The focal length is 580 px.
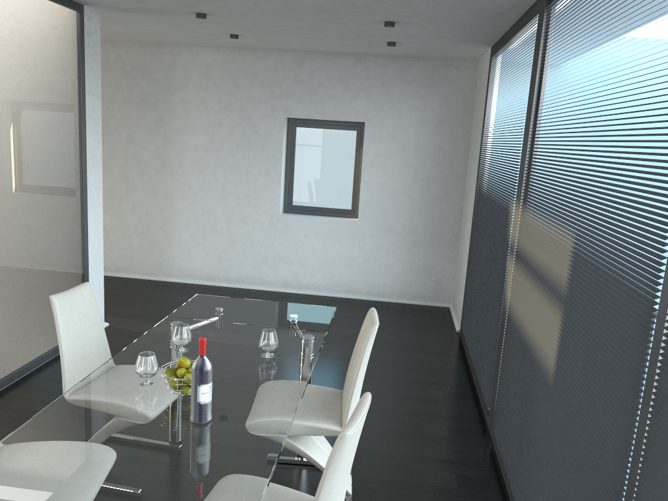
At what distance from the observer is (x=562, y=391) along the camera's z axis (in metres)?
2.34

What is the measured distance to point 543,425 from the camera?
2562mm

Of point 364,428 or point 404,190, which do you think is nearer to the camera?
point 364,428

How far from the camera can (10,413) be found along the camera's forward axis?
361cm

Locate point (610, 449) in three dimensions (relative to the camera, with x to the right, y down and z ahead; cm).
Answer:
(86, 62, 180)

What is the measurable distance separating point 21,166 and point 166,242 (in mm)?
2959

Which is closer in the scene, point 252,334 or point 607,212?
point 607,212

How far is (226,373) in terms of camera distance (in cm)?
263

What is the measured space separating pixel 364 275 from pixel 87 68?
3.54 metres

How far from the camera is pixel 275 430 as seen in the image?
215cm

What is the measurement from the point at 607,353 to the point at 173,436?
1.52 metres

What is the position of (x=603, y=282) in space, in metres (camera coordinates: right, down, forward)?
(0.93, 0.11, 1.99)

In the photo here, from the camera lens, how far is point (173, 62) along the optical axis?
6.45 m

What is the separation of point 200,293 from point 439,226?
2.78 meters

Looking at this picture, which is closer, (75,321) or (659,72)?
(659,72)

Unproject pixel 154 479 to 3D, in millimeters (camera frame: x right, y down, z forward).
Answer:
(-559, 716, 1806)

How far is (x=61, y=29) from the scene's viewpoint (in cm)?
426

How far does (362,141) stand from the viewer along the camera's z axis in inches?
259

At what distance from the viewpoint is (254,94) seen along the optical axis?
6415 mm

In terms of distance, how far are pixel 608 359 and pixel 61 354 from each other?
2454 mm

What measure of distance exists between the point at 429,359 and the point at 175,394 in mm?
3023

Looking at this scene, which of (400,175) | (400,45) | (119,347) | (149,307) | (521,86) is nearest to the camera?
(521,86)

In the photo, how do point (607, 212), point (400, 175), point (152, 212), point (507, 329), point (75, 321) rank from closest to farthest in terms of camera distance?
point (607, 212)
point (75, 321)
point (507, 329)
point (400, 175)
point (152, 212)
